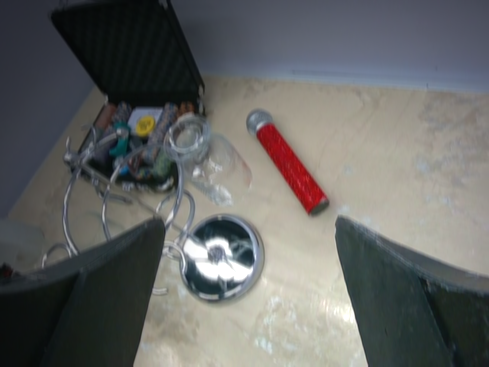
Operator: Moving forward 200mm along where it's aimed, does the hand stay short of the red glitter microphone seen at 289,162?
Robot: Yes.
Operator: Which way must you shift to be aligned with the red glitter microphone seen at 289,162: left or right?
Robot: right
